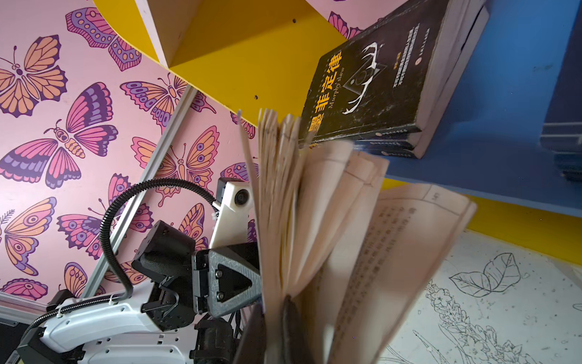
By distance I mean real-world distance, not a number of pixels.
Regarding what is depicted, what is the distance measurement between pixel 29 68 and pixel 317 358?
2.786ft

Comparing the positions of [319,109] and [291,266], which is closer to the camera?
[291,266]

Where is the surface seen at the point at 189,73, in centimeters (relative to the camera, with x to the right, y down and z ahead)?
(-14.0, -13.9, 31.7)

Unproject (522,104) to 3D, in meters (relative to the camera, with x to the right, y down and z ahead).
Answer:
(0.164, -0.052, 0.186)

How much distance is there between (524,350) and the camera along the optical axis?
0.238 metres

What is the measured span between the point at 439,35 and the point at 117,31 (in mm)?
354

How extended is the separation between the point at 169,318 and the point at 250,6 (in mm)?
441

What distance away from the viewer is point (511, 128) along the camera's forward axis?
18.4 cm

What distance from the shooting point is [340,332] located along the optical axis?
101 millimetres

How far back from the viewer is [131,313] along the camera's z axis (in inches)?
13.52

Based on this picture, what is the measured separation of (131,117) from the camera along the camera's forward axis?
627mm

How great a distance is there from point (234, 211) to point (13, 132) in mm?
682

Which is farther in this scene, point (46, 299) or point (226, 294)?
point (46, 299)

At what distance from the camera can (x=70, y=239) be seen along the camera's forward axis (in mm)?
614

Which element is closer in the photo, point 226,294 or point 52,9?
point 226,294

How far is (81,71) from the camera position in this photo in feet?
1.875

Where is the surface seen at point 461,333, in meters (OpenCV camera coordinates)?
(0.182, 0.153, 0.277)

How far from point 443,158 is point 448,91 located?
6.4cm

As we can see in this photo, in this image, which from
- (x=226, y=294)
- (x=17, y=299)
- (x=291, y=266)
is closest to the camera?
(x=291, y=266)

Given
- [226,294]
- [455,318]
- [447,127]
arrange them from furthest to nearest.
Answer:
1. [455,318]
2. [226,294]
3. [447,127]

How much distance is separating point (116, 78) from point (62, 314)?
52.9 cm

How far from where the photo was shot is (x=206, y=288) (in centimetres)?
26.4

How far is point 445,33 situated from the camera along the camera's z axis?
21.6 centimetres
